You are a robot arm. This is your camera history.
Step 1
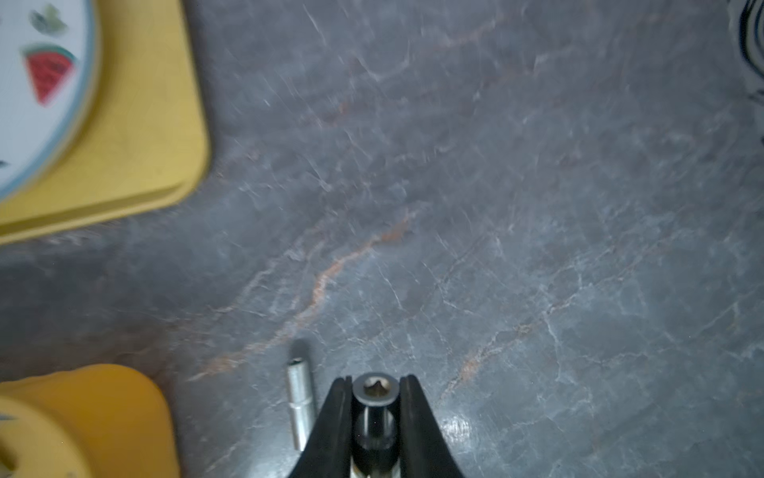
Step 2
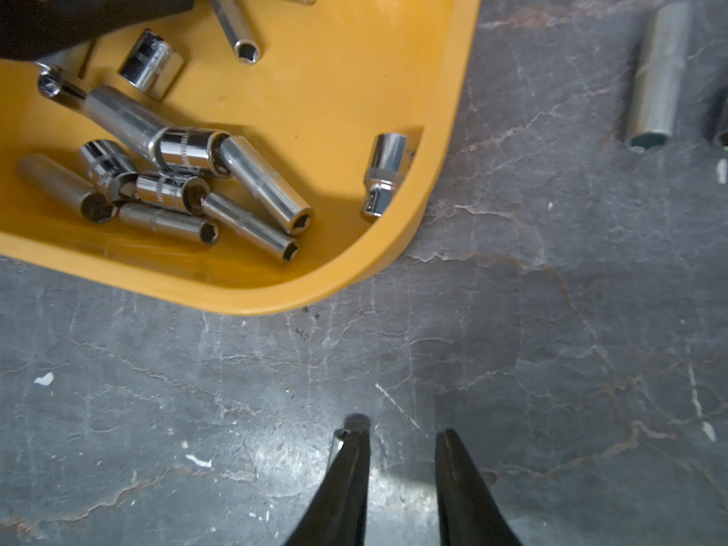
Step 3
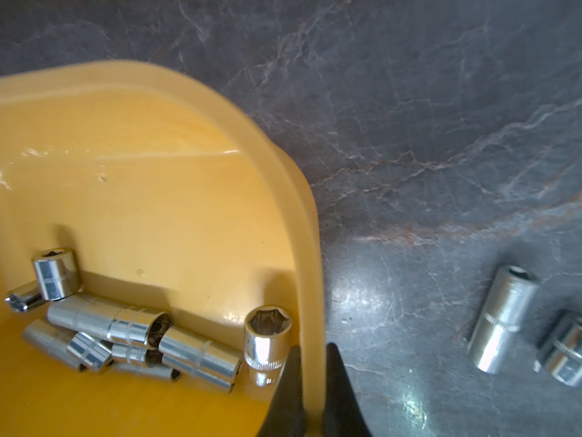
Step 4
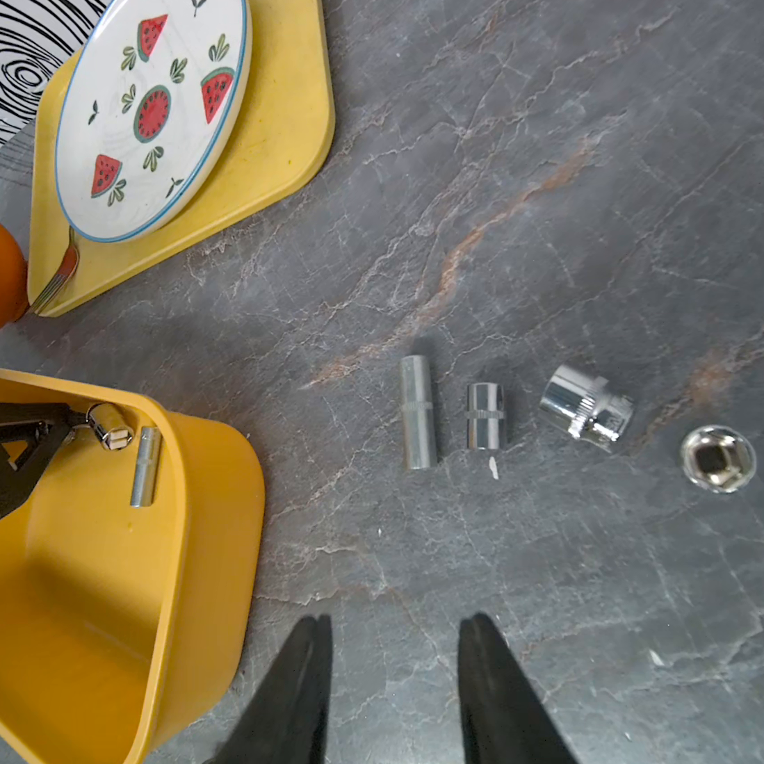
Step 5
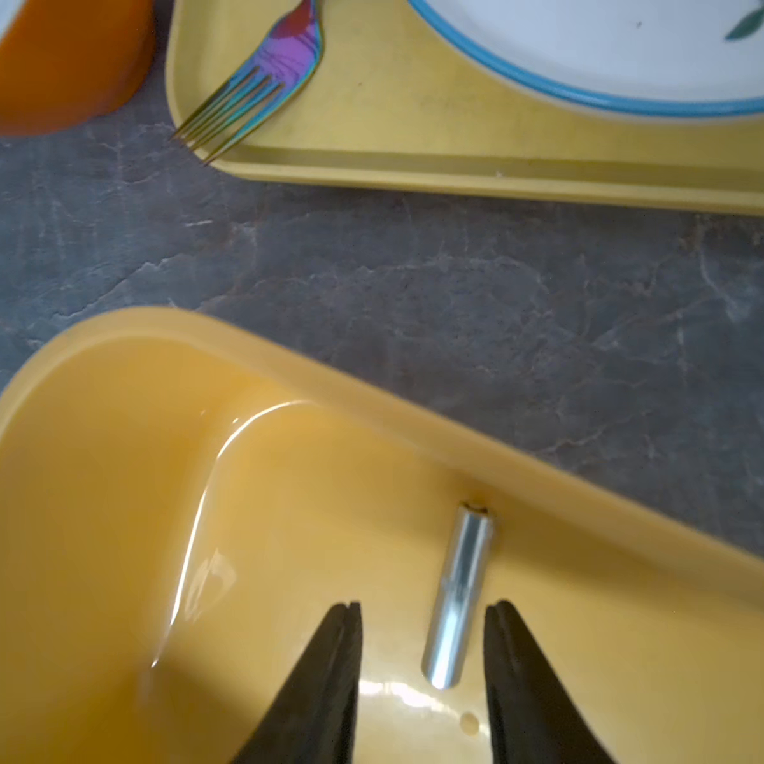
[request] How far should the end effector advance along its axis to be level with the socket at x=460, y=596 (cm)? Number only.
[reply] 2.0
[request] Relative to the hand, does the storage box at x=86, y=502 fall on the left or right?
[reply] left
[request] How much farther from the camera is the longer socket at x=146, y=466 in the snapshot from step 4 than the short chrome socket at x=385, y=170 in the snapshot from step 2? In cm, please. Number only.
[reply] 17.4
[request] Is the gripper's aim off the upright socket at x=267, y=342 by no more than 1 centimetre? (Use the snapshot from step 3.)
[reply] no
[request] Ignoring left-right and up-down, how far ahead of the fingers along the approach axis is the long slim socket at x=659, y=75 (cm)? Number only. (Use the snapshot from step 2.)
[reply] 6.9
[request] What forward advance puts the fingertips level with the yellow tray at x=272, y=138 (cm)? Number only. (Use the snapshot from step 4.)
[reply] 25.4
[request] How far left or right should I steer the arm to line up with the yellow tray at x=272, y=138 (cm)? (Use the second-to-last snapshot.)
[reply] 7.6 left
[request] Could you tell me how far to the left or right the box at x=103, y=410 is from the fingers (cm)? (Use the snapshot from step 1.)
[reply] 13.2 left
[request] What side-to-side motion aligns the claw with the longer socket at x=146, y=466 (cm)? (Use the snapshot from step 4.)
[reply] 15.4 left
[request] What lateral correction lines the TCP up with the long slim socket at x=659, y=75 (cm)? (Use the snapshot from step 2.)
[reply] 9.4 right
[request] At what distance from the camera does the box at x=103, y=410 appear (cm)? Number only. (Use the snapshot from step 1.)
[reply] 12.9
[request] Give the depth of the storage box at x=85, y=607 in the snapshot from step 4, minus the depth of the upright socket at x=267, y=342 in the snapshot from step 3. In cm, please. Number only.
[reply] 19.2
